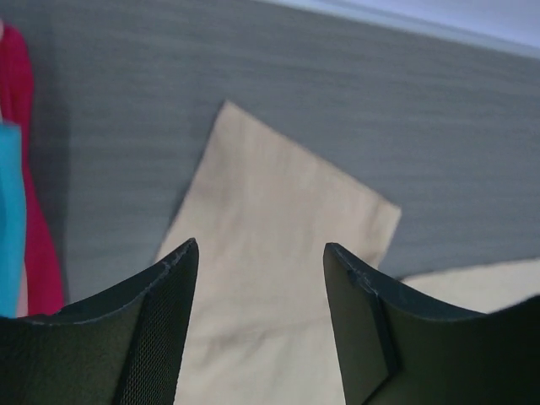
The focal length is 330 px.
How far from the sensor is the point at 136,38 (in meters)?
0.224

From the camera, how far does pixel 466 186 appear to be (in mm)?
333

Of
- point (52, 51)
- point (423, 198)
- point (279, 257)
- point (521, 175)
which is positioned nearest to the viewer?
point (52, 51)

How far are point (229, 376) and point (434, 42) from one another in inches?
13.65

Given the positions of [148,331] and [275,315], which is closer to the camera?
[148,331]

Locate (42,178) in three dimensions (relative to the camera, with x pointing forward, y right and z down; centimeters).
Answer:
(21.1, -14.7, -1.7)

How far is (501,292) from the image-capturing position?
36.2 centimetres

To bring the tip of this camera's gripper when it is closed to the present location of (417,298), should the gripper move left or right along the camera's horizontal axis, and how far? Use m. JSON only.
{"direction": "right", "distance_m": 0.039}

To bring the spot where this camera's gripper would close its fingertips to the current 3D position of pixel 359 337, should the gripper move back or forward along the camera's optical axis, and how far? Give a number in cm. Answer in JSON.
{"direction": "back", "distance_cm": 5.6}

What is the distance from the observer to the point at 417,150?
1.011 feet

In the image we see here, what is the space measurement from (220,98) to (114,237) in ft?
0.409

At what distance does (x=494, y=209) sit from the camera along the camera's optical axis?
350mm

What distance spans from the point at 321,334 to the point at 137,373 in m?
0.238

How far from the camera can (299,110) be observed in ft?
0.872

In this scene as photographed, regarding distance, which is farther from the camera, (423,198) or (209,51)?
(423,198)

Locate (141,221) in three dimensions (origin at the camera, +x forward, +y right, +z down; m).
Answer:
(0.232, -0.091, 0.012)

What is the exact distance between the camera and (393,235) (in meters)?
0.306

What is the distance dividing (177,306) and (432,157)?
0.288 metres

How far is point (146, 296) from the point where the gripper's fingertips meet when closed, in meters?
0.072

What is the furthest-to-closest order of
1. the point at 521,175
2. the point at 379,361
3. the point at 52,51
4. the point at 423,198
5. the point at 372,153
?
the point at 521,175 → the point at 423,198 → the point at 372,153 → the point at 52,51 → the point at 379,361

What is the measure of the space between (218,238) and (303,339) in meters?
0.116

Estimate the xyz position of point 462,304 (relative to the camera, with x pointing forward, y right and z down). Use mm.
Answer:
(344, 201, 105)

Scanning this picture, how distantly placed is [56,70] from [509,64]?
1.353 ft

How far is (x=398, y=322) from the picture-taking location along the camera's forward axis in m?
0.067

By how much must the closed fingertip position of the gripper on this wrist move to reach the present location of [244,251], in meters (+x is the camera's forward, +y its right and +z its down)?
(0.109, -0.017, 0.018)

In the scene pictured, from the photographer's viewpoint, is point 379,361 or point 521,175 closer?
point 379,361

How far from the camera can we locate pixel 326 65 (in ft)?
0.891
